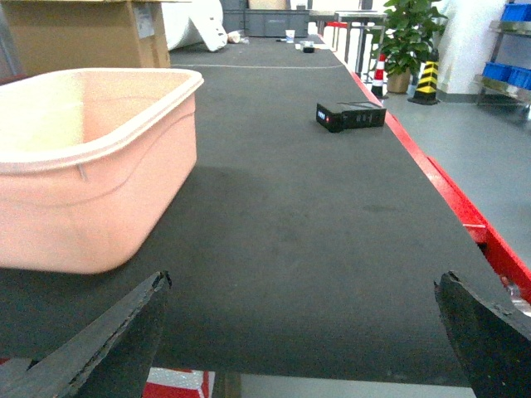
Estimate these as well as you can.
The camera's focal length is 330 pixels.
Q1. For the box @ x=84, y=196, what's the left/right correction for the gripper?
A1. Centering the tool tip on the box @ x=84, y=196 calls for a sideways translation of 16.0 centimetres to the left.

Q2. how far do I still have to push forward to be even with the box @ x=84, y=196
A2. The approach-axis offset between the TCP and the box @ x=84, y=196 is 15.3 centimetres.

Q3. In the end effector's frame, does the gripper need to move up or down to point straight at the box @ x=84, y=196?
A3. For pointing at the box @ x=84, y=196, the required vertical shift in the tool frame is down.

